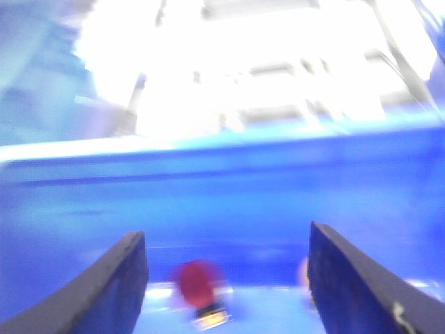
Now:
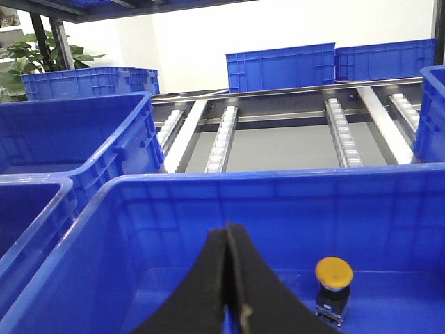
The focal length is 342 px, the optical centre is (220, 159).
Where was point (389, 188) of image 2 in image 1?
[422, 151]
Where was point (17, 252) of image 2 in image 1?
out of view
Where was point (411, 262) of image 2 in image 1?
[436, 232]
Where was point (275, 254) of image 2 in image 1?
[256, 231]
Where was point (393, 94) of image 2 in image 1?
out of view
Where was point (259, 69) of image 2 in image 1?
out of view
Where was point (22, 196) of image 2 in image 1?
out of view
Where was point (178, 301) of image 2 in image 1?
on the gripper
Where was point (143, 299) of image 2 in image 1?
hidden
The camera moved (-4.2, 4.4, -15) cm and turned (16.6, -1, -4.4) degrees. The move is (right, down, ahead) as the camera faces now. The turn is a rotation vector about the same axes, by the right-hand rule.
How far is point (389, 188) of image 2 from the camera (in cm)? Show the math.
Match in image 1: (422, 151)
Lens distortion: small
With the camera's turn undone = (422, 151) rotated by (-16.6, 1, 4.4) degrees = (435, 270)
Parallax in y = 270 − 188 = 82 px
Pixels from centre = 270 − 159 = 111 px
Depth = (focal length × move down − pixels from centre × move ahead) / parallax = (342 × 4.4 − 111 × (-15)) / 82 = (1504.8 − (-1665)) / 82 = 3169.8 / 82 = 38.7 cm
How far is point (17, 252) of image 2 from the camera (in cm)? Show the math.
Match in image 1: out of view, so can't triangulate
Depth ≈ 35.5 cm
